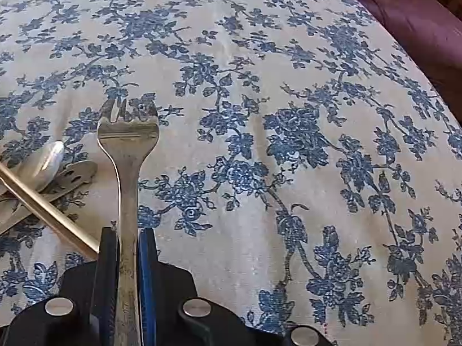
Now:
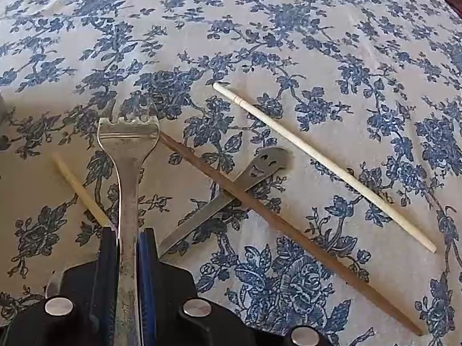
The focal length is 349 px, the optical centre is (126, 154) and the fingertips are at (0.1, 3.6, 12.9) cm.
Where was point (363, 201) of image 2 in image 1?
[174, 210]
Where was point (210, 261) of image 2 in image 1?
[0, 278]
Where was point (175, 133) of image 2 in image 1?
out of view
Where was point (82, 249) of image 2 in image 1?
out of view
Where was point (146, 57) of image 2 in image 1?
out of view
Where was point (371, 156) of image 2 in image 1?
[196, 159]
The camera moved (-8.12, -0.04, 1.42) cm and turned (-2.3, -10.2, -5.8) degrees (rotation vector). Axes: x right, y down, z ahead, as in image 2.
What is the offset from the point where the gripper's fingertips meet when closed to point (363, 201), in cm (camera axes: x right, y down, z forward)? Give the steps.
Same point in image 1: (174, 210)
Lens distortion: too large to triangulate
Depth by eye ~ 16.7 cm
Right of the camera ~ 13.7 cm
Down from the camera ~ 2.7 cm
From the fingertips = (right, down, depth) - fingertips = (13.7, 2.7, 16.7) - (0.1, 3.6, 12.9) = (13.6, -0.9, 3.8) cm
Would the fingertips close on that exact spot? no
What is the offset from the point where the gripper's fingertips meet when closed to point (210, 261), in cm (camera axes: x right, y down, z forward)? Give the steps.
Same point in image 1: (0, 278)
Lens distortion: too large to triangulate
Depth by eye ~ 16.2 cm
Right of the camera ~ 4.1 cm
Down from the camera ~ 5.2 cm
From the fingertips = (right, down, depth) - fingertips = (4.1, 5.2, 16.2) - (0.1, 3.6, 12.9) = (4.0, 1.6, 3.3) cm
Would the fingertips close on that exact spot? no
